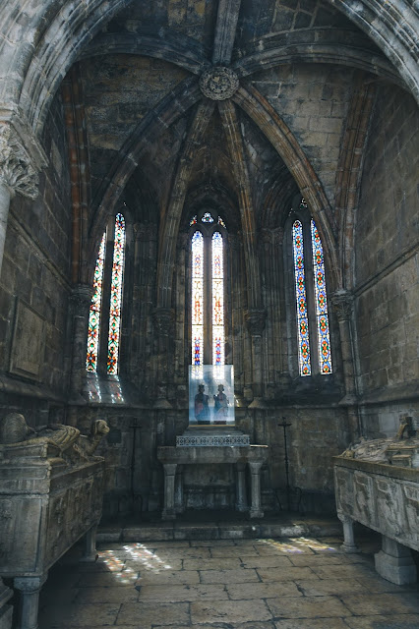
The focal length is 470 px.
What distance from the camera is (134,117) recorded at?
9.90m

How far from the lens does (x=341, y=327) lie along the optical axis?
10227 millimetres

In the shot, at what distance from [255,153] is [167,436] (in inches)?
274

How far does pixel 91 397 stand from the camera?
974 cm

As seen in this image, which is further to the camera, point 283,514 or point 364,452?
point 283,514

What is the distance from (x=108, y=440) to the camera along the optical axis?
9.99 meters

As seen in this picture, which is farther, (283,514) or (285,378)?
(285,378)

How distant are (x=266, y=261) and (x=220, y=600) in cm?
844

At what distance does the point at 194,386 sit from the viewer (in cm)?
1047

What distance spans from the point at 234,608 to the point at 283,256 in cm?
885

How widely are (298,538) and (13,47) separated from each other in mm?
8021

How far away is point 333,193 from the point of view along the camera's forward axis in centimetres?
1051

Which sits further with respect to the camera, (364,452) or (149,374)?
(149,374)

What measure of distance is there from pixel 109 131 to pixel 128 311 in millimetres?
4091

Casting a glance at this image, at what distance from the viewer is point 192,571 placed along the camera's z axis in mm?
6090

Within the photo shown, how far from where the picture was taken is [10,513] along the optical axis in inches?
164

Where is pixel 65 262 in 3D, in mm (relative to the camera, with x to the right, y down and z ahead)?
(-2749, -985, 9047)

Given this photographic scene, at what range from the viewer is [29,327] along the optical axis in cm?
686

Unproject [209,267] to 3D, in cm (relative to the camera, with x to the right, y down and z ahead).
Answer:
(1, -124, 1262)

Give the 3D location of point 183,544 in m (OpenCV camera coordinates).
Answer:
(-0.41, 3.65, 7.50)

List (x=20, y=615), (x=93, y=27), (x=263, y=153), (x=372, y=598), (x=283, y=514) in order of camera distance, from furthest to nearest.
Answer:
(x=263, y=153)
(x=283, y=514)
(x=93, y=27)
(x=372, y=598)
(x=20, y=615)

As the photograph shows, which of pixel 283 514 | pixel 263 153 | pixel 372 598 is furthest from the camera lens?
pixel 263 153

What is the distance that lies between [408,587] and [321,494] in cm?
493
